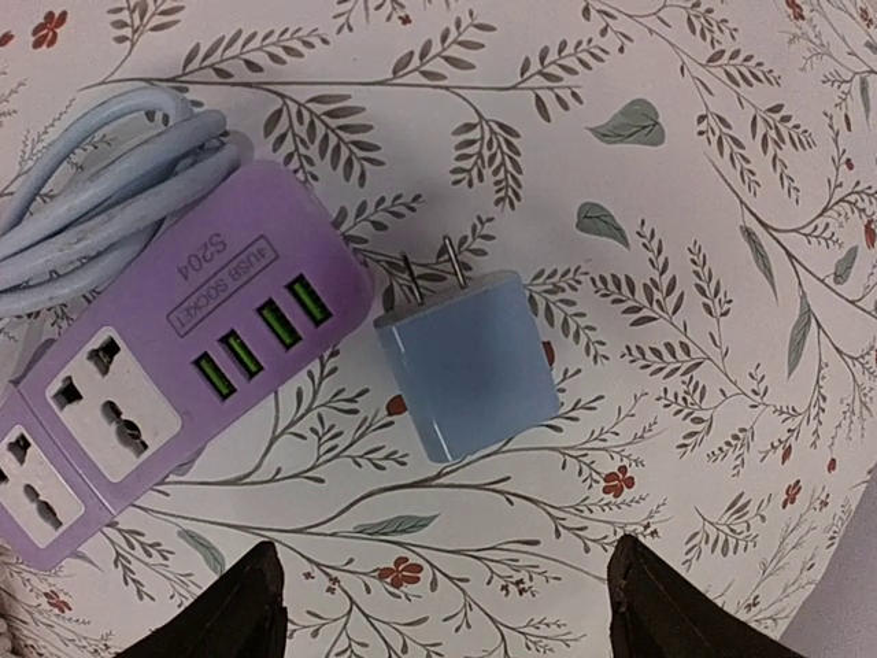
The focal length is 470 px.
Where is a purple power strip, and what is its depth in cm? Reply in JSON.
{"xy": [178, 370], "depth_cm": 10.4}
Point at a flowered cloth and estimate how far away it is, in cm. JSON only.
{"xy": [713, 274], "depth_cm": 16.1}
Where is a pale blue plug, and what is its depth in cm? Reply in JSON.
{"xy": [466, 363], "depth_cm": 12.1}
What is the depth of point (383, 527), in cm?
15.4
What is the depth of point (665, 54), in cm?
14.4
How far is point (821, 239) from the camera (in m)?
0.17
